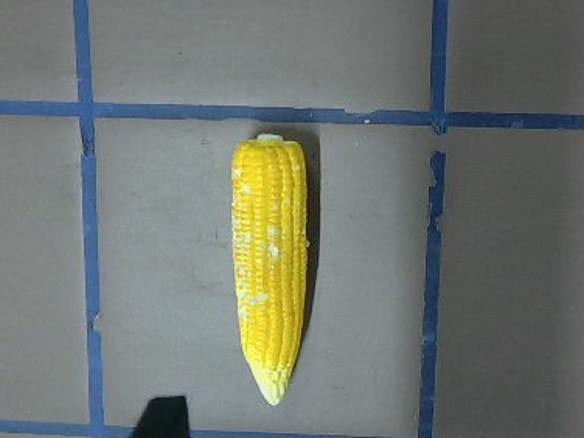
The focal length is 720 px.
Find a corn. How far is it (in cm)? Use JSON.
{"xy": [269, 163], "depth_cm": 44.2}
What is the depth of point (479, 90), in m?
0.473
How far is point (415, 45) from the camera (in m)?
0.470
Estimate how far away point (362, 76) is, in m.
0.475
